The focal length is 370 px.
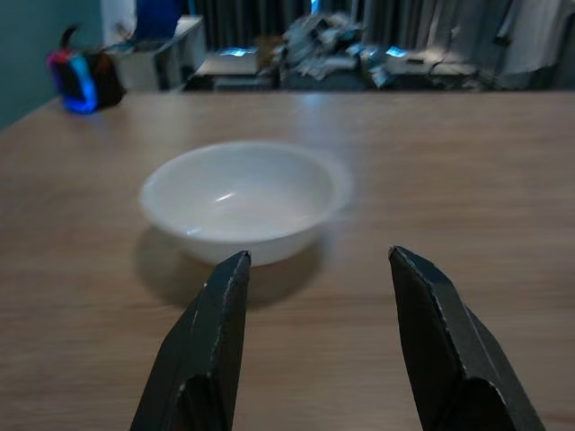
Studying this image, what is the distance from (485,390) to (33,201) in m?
0.392

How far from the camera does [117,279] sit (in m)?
0.257

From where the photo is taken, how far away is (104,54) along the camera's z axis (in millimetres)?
550

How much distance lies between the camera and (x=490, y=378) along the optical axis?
6.3 centimetres

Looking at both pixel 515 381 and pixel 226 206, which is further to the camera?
pixel 226 206

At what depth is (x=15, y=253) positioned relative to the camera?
0.924 feet

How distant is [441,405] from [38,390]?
0.206 meters

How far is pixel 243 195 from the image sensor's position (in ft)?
1.047

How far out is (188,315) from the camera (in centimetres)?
7.8

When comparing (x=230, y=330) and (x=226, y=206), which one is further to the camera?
(x=226, y=206)

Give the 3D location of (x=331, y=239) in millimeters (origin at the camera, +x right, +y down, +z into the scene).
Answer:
(34, 18, 288)

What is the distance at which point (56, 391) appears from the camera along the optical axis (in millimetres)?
190

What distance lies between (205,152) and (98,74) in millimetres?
352

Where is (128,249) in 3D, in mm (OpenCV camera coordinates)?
(-124, 26, 284)

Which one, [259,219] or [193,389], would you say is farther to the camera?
[259,219]

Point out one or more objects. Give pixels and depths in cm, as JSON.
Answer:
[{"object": "bowl", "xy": [245, 200], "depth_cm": 31.6}]

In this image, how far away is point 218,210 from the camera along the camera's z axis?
30.5cm
